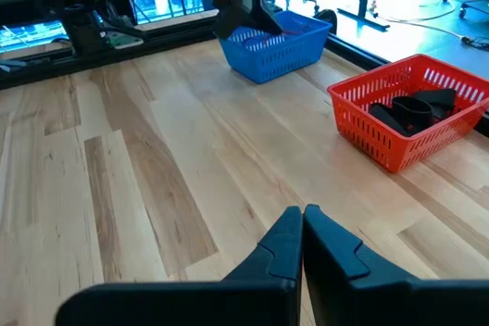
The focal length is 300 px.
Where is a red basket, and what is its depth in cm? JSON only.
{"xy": [420, 73], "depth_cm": 37.1}
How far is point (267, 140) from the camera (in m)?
0.351
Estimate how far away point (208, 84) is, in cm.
45.9
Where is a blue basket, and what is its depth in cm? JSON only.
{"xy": [265, 56], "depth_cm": 41.7}
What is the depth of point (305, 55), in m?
0.466
